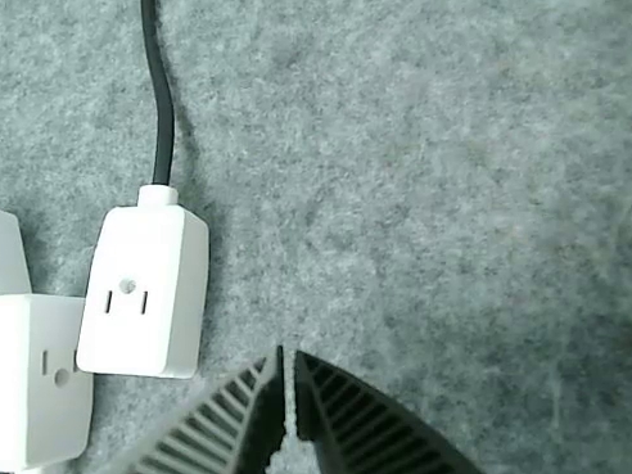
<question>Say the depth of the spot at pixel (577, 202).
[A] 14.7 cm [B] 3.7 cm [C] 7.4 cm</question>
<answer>[A] 14.7 cm</answer>
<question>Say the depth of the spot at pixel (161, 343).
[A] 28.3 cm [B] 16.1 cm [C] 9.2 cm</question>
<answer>[B] 16.1 cm</answer>
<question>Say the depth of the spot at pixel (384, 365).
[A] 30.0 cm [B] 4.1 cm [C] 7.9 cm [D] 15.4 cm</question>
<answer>[D] 15.4 cm</answer>
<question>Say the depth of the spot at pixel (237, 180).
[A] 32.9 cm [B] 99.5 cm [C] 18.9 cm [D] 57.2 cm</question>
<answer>[C] 18.9 cm</answer>
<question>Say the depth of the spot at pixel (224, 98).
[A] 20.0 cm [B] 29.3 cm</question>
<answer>[A] 20.0 cm</answer>
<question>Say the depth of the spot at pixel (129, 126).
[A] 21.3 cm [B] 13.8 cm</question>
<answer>[A] 21.3 cm</answer>
